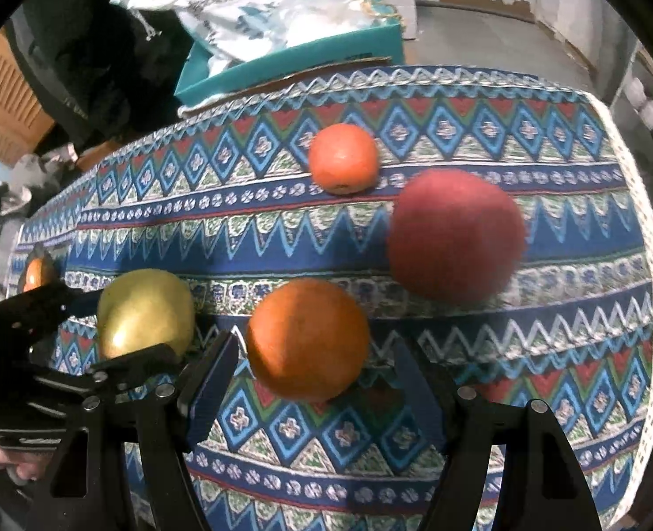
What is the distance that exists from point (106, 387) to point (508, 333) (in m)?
0.218

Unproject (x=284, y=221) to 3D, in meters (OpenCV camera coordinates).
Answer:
(-0.030, -0.032, 0.193)

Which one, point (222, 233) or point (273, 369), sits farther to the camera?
point (222, 233)

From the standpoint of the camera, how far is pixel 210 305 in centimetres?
18.8

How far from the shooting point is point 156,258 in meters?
0.210

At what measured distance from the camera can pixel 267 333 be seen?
117mm

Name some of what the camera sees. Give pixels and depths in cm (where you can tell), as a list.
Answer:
- large orange (307,339): 11.3 cm
- small orange (343,157): 15.0 cm
- red apple (456,234): 9.8 cm
- patterned tablecloth (547,380)

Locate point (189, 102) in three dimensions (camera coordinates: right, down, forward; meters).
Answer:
(-0.212, -0.257, 0.332)

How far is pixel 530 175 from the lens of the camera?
15.1cm

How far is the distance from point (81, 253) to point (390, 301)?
0.328 metres

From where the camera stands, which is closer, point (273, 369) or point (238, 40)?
point (273, 369)

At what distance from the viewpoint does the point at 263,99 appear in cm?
19.8

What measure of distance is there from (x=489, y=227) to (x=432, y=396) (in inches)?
2.61

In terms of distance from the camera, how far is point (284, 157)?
0.200 m

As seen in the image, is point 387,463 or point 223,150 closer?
point 387,463

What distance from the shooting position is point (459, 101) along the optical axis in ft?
0.552

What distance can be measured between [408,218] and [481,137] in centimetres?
12.3

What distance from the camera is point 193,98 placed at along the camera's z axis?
0.326 meters
